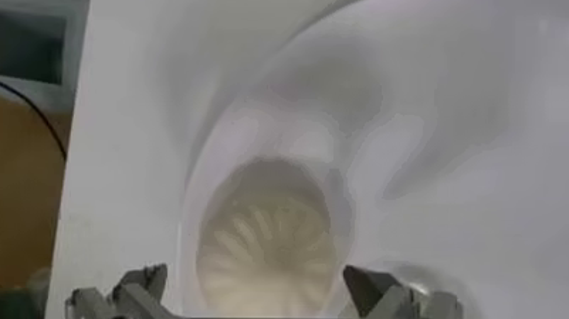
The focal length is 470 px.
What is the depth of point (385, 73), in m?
0.257
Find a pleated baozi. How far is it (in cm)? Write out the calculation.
Location: (266, 241)
Edge pixels: (197, 254), (334, 254)
Apparent span = 334 − 197 = 137 px
Physical span ≈ 7.2 cm
Depth = focal length × physical span ÷ apparent span = 470 × 7.2 ÷ 137 = 24.7 cm
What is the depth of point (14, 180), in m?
1.163
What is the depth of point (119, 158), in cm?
30.3
